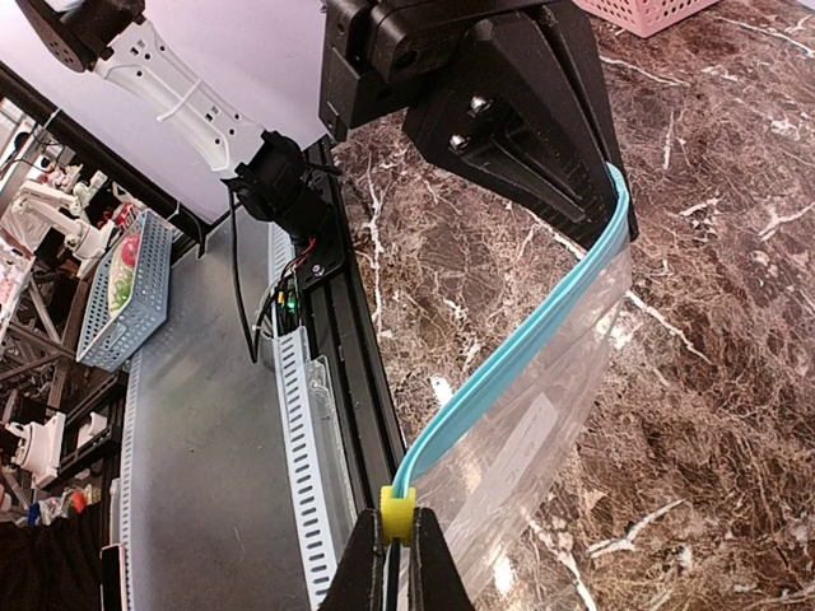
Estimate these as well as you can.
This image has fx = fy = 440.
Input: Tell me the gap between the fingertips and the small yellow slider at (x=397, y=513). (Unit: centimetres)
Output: 0.6 cm.
